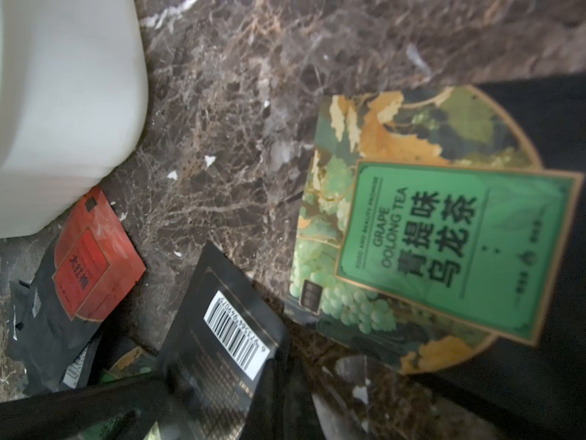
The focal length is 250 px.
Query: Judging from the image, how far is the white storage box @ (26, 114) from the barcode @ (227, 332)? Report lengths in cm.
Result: ~11.4 cm
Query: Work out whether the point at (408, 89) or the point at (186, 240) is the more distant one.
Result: The point at (186, 240)
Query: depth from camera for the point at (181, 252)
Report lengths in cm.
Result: ~13.0 cm
